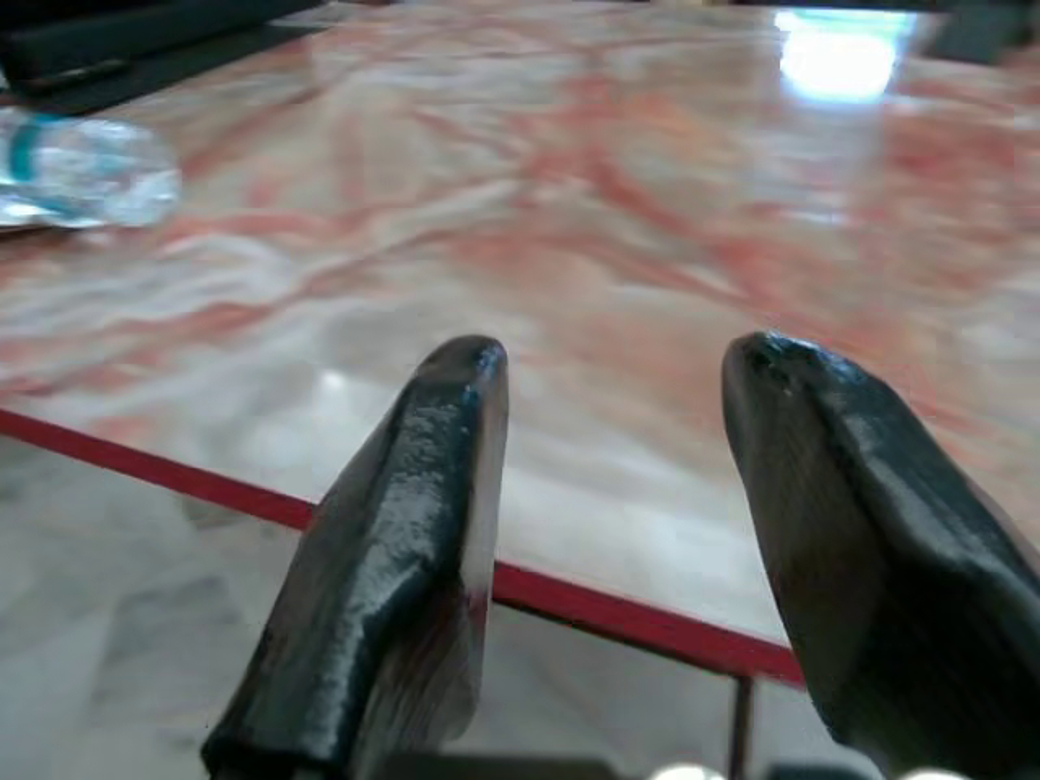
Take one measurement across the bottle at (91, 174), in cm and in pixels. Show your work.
Real size ≈ 5.4 cm
Endpoints: (91, 119), (91, 226)
Size in pixels = 226 − 119 = 107 px
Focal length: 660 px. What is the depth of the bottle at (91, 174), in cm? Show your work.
Depth = focal length × real size / size in pixels = 660 × 5.4 / 107 = 33.3 cm
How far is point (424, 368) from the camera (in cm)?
8.2
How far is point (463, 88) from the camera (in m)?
0.544
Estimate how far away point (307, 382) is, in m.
0.249
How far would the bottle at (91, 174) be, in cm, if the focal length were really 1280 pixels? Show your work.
Depth = focal length × real size / size in pixels = 1280 × 5.4 / 107 = 64.6 cm
